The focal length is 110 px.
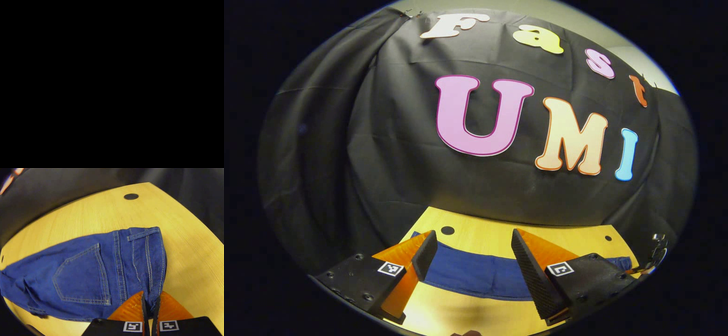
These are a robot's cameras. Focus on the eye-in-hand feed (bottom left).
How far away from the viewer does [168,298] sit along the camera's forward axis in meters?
0.105

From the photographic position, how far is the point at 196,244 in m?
0.178

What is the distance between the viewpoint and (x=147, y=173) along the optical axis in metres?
0.355

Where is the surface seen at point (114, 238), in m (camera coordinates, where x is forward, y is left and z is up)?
(0.210, -0.005, 0.031)

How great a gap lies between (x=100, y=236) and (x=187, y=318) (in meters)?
0.209

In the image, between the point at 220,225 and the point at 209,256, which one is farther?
the point at 220,225

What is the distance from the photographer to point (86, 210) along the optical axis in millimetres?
343

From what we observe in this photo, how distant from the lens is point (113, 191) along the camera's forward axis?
1.279 ft

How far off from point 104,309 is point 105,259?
0.309 feet

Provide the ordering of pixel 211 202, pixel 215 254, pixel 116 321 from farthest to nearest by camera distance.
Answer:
pixel 211 202 → pixel 215 254 → pixel 116 321

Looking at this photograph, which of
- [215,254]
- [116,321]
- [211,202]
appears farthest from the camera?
[211,202]

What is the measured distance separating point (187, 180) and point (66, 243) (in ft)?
2.111

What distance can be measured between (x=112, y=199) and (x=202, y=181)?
1.470 feet

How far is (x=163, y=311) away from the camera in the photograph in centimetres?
8.0

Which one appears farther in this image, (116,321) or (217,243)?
(217,243)

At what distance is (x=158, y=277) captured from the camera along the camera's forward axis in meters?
0.145

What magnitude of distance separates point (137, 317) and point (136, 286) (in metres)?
0.075

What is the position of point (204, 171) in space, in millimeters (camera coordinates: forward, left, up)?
(221, -366, 432)

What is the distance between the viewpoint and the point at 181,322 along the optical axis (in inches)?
2.08

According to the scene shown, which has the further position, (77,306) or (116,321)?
(77,306)

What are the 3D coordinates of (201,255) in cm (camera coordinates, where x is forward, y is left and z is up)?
(16.0, -17.2, -1.2)

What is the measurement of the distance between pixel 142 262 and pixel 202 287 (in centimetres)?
11.8

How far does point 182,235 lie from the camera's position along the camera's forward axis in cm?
20.1
